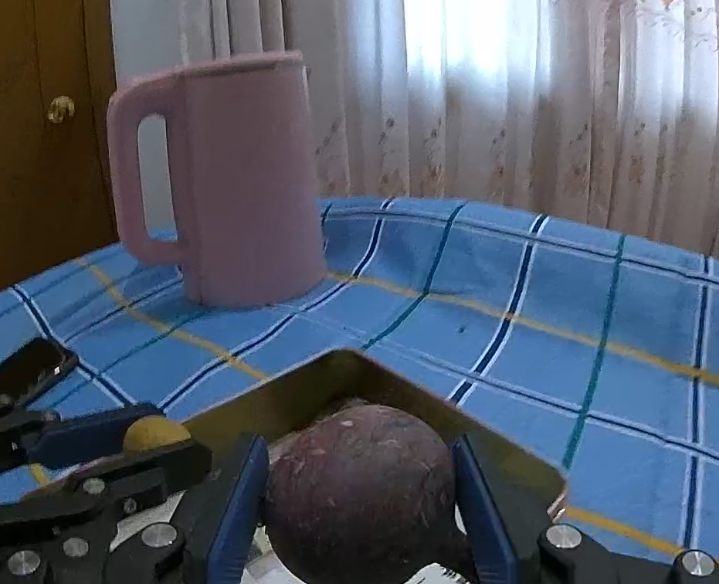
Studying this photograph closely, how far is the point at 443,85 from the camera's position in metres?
1.089

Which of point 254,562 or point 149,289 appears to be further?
point 149,289

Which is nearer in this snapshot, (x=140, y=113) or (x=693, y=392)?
(x=693, y=392)

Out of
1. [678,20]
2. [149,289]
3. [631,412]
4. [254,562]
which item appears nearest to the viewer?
[254,562]

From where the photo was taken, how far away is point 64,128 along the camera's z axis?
0.844m

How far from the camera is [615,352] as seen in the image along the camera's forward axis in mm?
309

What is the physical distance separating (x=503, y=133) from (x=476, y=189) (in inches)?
6.77

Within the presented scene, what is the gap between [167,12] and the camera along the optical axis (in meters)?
0.770

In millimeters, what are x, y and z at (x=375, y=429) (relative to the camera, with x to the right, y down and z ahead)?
(4, 31, 103)

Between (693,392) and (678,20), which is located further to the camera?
(678,20)

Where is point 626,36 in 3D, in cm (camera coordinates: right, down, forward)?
(84.7, -82.9, 117.8)

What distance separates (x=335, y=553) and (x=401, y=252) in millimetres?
365

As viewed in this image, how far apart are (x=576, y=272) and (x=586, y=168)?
1.071 metres

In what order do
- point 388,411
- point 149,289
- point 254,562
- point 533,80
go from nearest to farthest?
point 388,411 → point 254,562 → point 149,289 → point 533,80

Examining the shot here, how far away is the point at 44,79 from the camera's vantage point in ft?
2.548

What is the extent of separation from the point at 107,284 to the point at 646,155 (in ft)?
5.470

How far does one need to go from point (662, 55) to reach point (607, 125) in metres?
0.465

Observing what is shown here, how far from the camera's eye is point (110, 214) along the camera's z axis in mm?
982

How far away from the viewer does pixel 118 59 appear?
849 mm

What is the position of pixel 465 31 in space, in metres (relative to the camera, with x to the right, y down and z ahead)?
(0.268, -0.667, 1.057)

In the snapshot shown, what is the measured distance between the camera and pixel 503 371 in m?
0.308

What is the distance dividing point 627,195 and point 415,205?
1.342 meters

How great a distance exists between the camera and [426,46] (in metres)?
1.021
